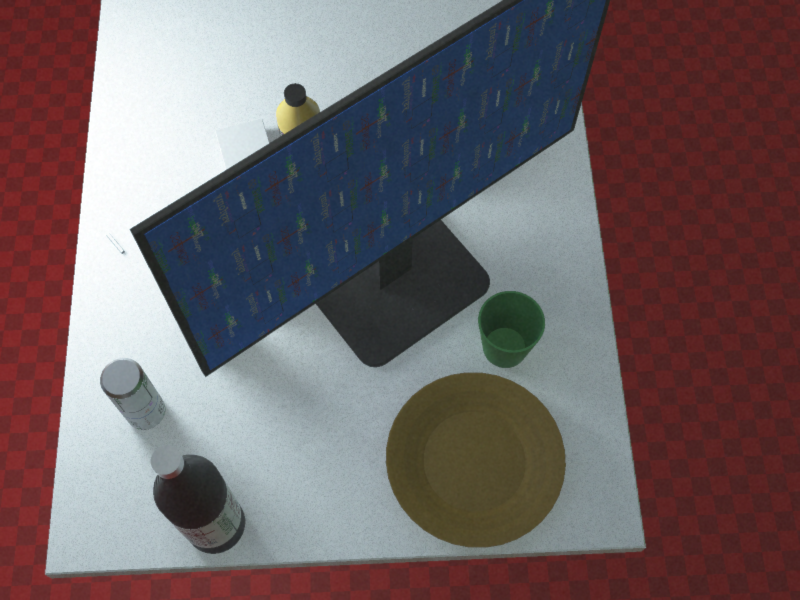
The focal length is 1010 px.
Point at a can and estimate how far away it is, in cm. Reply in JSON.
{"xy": [132, 393], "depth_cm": 121.5}
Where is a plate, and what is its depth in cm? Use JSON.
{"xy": [475, 460], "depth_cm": 131.1}
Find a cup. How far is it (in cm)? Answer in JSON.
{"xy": [510, 327], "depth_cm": 138.6}
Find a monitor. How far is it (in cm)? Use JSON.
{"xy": [374, 191], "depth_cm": 113.4}
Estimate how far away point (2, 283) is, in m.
2.421
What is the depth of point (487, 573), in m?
2.141
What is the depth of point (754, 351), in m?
2.351
